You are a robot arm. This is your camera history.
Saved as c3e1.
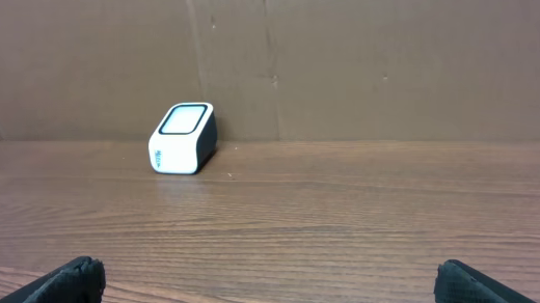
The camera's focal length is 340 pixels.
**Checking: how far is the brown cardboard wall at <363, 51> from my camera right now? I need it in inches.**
Looks like 22 in.

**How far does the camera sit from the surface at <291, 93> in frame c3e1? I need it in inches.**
24 in, roughly.

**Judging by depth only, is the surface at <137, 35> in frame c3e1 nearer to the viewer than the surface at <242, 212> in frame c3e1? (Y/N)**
N

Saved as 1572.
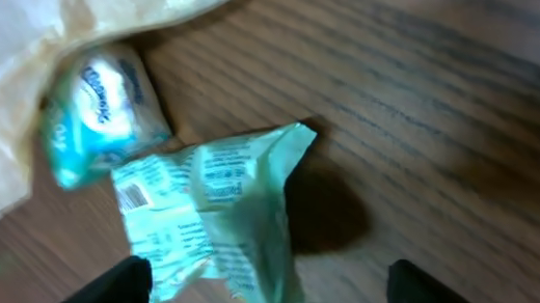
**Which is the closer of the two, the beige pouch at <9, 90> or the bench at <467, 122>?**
The bench is nearer.

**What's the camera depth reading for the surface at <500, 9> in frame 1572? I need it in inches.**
4 in from the camera.

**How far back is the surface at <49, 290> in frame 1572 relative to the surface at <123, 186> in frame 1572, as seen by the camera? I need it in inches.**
by 4 in

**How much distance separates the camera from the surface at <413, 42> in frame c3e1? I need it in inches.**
21 in.

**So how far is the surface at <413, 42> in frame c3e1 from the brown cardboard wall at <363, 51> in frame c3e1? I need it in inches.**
Somewhere around 3 in.

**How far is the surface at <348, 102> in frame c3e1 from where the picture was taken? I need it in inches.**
Estimated at 24 in.

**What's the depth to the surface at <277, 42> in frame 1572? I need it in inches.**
Estimated at 5 in.

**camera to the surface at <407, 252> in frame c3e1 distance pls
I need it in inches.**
Estimated at 14 in.

